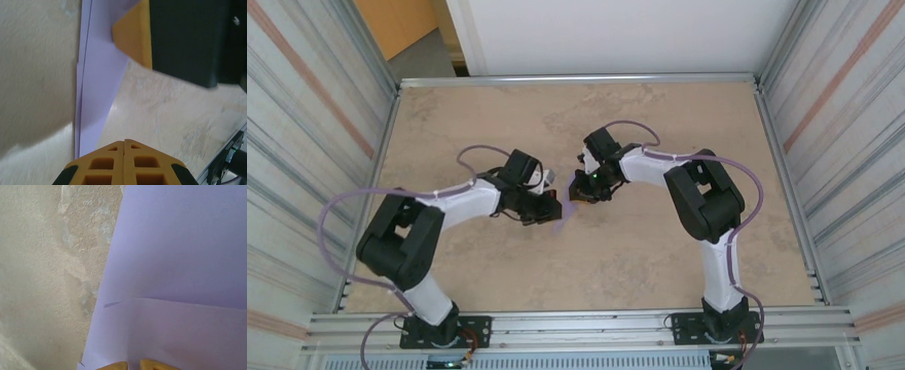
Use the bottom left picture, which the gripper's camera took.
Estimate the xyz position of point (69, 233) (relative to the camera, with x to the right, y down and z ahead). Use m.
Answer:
(-0.022, -0.018, 0.096)

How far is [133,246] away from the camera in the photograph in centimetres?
7.6

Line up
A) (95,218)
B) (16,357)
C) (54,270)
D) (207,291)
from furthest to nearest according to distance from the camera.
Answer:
(16,357) → (54,270) → (95,218) → (207,291)

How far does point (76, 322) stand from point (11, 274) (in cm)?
6.0

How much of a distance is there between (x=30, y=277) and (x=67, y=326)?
3.5cm

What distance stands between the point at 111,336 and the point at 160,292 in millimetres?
34

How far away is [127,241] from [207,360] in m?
0.047

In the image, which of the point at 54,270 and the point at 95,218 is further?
the point at 54,270

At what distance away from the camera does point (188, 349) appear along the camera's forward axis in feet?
0.240

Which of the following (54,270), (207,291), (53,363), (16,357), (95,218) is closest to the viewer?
(207,291)

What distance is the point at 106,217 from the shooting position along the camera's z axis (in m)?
0.081

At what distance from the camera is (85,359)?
0.117 meters

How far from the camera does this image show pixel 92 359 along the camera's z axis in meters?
0.112

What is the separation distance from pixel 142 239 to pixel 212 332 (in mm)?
36

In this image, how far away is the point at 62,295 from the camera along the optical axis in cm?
11.4

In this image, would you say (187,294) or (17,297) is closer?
(187,294)

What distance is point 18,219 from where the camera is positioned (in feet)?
0.391

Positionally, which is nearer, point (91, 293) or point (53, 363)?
point (91, 293)

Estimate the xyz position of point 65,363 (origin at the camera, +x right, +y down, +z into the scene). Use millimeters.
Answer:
(-34, 51, 133)

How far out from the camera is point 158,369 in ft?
0.261

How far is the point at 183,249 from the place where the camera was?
0.065m

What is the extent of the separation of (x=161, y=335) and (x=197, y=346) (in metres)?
0.013

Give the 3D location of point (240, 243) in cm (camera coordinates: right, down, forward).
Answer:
(2.9, -0.8, 5.5)
